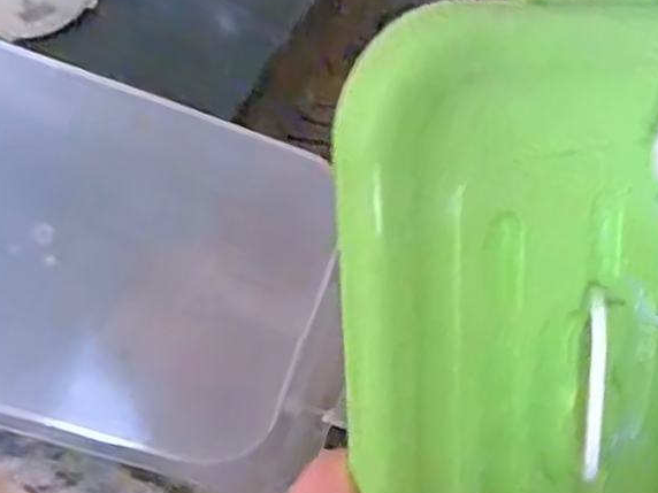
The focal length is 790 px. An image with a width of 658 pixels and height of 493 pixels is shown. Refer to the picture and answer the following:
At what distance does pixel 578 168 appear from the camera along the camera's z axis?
0.307 m

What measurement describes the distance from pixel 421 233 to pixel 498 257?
3.7 centimetres

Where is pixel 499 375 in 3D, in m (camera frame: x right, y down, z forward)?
(0.071, 0.053, 0.319)

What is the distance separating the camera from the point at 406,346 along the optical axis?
29.5 cm

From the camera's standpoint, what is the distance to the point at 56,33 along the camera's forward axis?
0.708 meters

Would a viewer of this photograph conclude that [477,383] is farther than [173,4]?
No

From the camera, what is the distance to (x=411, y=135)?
271mm

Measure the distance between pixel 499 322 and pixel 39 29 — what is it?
1.674 feet

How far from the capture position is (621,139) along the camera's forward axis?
1.021ft

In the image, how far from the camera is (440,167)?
0.280 meters

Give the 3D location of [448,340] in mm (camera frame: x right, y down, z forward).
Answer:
(46, 36, 301)

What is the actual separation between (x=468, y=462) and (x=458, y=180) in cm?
12.4

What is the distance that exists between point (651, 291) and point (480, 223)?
113mm

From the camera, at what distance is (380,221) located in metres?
0.275

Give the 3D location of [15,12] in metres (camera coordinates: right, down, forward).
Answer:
(-0.213, -0.166, 0.678)

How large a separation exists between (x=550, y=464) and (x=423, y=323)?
113mm

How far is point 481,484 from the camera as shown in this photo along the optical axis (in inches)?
13.18

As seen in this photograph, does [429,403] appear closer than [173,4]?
Yes

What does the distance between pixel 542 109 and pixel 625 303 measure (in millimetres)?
108

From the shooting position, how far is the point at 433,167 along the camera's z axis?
27.9cm
